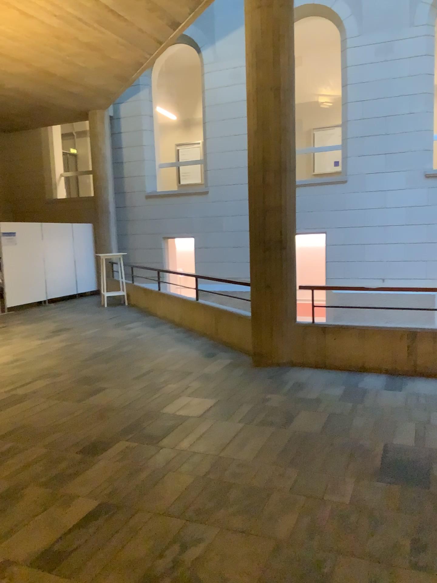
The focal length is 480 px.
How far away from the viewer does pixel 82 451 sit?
3510 mm

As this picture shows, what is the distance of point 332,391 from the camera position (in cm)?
464

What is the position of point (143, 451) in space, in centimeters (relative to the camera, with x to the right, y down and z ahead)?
(-53, 119, 348)

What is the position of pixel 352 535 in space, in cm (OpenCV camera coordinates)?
(69, 127, 246)

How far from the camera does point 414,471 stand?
306 cm

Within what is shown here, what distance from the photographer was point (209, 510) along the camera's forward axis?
107 inches

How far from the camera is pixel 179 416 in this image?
13.5ft

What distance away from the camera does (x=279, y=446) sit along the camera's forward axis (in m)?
3.48

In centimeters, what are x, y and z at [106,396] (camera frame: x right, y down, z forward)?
(-106, 107, 467)

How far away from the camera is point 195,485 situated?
298 centimetres

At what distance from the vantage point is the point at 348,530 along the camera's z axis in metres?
2.49

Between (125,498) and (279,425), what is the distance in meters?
1.44

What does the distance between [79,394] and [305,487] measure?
2.62 meters

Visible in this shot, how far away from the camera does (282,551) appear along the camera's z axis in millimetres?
2355
